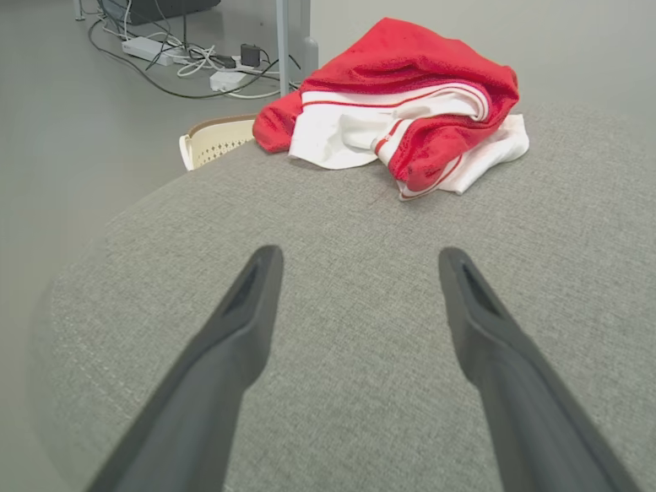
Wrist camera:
- Distance of point column 265, row 131 from the lens?
1: 26.4 inches 2: 6.0 inches 3: 55.3 inches 4: 12.6 inches
- 4
- Which is closer to where the photo was taken from, point column 635, row 435 or point column 129, row 278?
1: point column 635, row 435 2: point column 129, row 278
- 1
- Could you figure out which of point column 262, row 97 and point column 651, row 232 is farther away?
1: point column 651, row 232 2: point column 262, row 97
- 2
- what is distance of point column 111, row 138 to the camera
1: 73.0 inches 2: 48.9 inches 3: 32.7 inches 4: 109.1 inches
- 2
- what is distance between point column 265, row 131 and point column 129, row 278
1: 11.8 inches 2: 6.0 inches 3: 3.0 inches
- 2
- Tell me how far into the scene point column 292, row 458 sits, measured from the camera.
1: 6.2 inches 2: 4.2 inches
- 1
